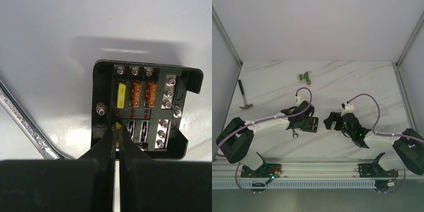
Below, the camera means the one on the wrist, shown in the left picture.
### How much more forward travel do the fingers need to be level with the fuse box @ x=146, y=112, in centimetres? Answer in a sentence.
Along where the gripper points, the separation between its tips and the fuse box @ x=146, y=112 is 1.1 cm.

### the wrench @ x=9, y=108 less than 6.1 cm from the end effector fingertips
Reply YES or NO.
NO

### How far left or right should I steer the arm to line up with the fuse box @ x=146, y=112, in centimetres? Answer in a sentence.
Centering the tool tip on the fuse box @ x=146, y=112 calls for a sideways translation of 3.2 cm to the right.

